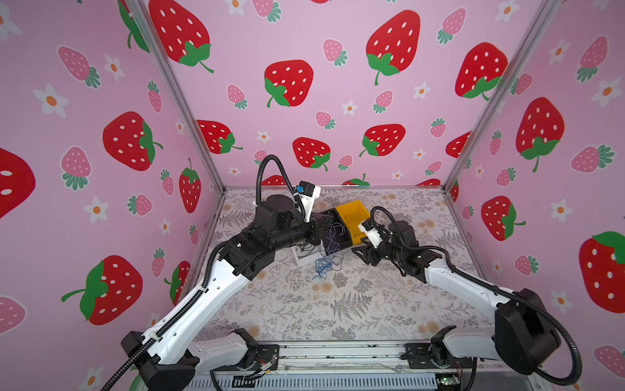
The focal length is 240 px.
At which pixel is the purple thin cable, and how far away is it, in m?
(324, 230), 0.616 m
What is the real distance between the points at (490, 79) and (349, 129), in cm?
53.7
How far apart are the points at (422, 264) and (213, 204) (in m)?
1.025
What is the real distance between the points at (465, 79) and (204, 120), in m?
1.021
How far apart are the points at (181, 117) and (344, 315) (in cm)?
97.1
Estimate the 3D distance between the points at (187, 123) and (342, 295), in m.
0.910
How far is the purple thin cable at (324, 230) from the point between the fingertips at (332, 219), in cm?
4.6
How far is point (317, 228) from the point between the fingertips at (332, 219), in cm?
10.7
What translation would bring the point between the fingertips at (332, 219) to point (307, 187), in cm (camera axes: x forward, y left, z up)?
-9.9, 6.3, 7.6
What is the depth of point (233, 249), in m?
0.459
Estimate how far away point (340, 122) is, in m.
1.004
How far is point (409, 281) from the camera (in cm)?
91.6
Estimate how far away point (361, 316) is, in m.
0.836
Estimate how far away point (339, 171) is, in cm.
119.0
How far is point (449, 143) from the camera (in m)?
1.080
